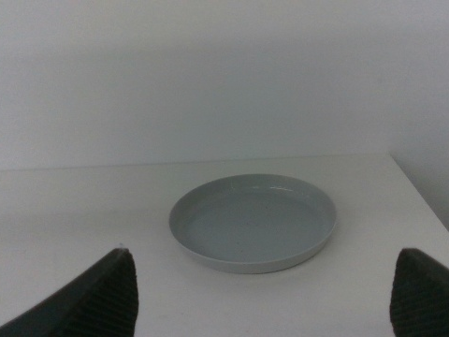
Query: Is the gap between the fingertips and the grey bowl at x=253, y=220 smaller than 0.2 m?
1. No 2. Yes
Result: 1
